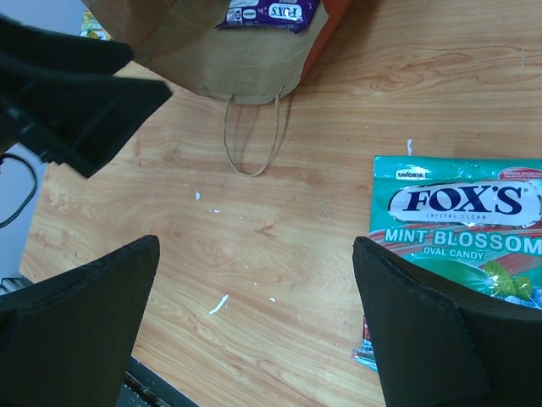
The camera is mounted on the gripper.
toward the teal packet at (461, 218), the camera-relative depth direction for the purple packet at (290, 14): closer
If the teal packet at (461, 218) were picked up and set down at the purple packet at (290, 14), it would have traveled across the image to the left.
